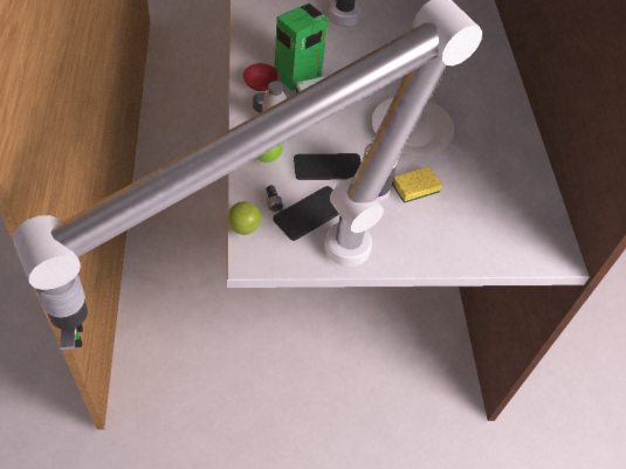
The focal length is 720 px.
What's the z-distance of the bowl at <260, 76> from the camera?
Answer: ~169cm
Looking at this photo, what's the depth of the box at <300, 45>?
Answer: ~157cm
Please tell me whether the phone at <327, 166> or the spot at pixel <617, 358> is farther from the camera.
Answer: the spot at pixel <617, 358>
The spot at pixel <335, 257> vs the spot at pixel <624, 322>, which is nearer the lens?
Answer: the spot at pixel <335, 257>
From the camera, how far is the spot at pixel <417, 170>?
Answer: ~153cm
